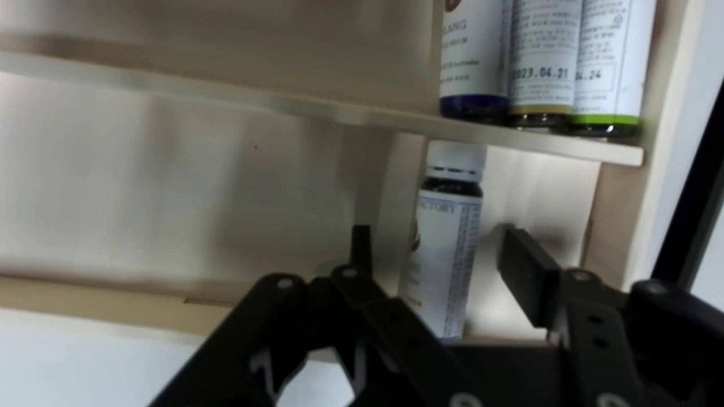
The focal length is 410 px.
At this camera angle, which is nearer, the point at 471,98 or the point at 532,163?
the point at 471,98

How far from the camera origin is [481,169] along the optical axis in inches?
6.26

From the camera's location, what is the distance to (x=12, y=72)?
0.145 m

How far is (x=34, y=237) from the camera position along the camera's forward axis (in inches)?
6.66

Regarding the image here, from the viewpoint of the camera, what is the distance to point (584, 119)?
6.15 inches

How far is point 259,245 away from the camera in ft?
0.570

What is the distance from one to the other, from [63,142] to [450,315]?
6.53 inches

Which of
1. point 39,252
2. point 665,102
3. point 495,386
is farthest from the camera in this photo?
point 39,252

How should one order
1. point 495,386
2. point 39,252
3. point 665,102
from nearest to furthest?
point 495,386 < point 665,102 < point 39,252

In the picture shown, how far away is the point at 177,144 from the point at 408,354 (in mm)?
130

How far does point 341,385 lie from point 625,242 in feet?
0.430

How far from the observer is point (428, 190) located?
0.522 ft

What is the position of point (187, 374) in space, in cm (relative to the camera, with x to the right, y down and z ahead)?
(-3.6, 3.4, 8.4)

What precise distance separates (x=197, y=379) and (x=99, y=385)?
0.434 ft

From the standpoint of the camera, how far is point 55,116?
16.3 centimetres

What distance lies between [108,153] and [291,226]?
0.256ft

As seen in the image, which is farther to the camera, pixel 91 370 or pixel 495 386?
pixel 91 370

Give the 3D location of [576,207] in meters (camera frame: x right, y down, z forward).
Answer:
(0.090, 0.001, 0.177)

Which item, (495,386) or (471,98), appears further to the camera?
(471,98)

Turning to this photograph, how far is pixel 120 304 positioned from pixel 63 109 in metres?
0.080

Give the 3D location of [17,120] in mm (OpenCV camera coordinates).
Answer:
(-135, -33, 162)

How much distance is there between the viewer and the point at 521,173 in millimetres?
174

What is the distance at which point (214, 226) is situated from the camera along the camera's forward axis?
0.172 metres
